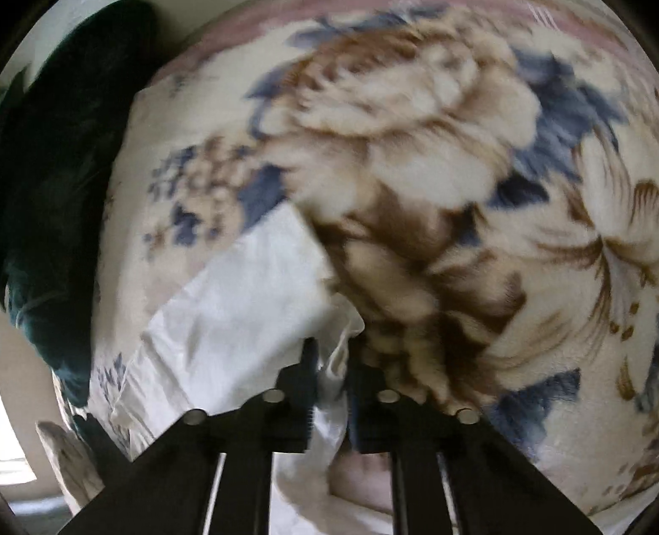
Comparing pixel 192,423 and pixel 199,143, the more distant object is pixel 199,143.
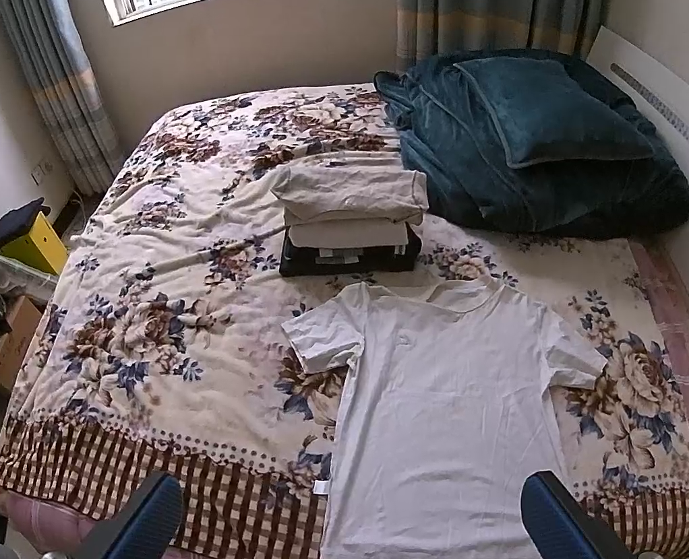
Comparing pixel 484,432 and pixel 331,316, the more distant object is pixel 331,316.
